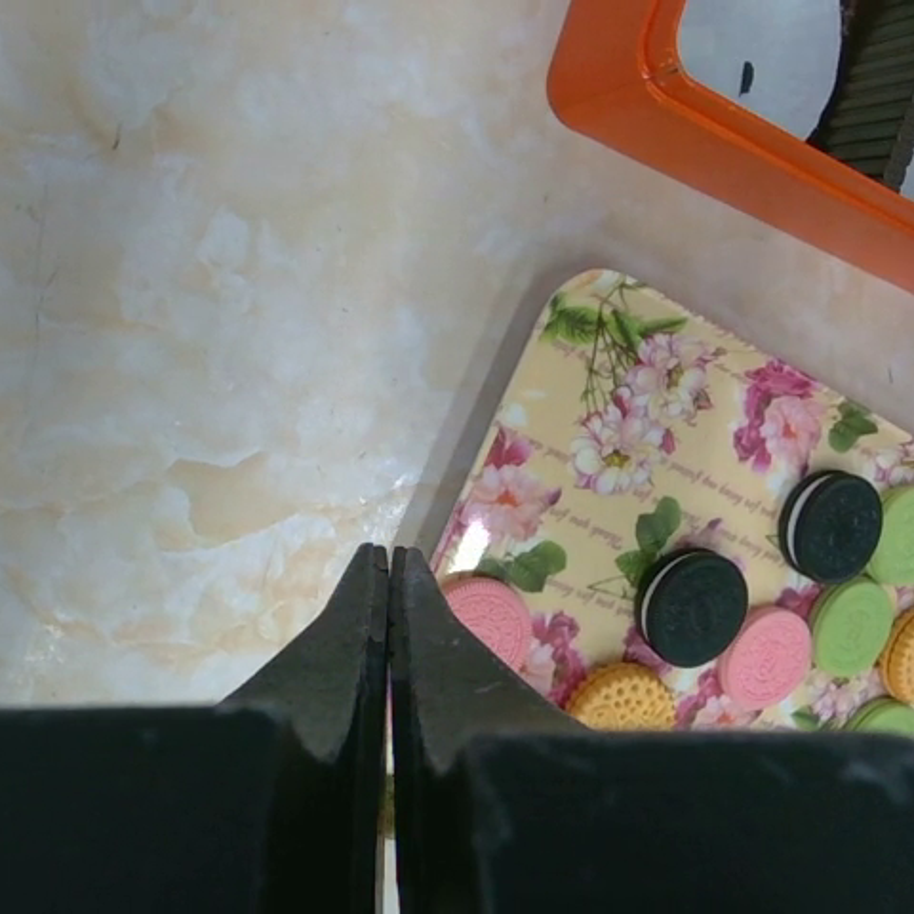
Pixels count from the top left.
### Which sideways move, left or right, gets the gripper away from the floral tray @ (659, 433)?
left

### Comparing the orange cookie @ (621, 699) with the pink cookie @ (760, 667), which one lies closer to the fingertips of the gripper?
the orange cookie

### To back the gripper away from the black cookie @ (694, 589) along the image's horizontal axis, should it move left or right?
left

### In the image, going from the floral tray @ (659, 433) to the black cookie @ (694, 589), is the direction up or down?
down

